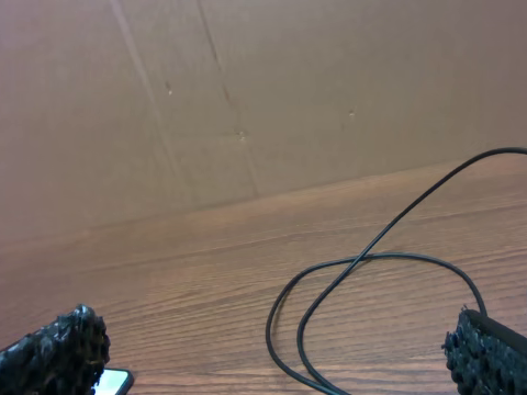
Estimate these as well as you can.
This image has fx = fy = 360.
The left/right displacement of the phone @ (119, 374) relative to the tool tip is 159 mm to the left.
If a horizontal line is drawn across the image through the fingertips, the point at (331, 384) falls below it.
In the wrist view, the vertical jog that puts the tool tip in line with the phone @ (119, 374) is 226 mm down.
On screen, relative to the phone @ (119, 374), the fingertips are higher.
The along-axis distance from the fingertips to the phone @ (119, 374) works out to 165 mm.
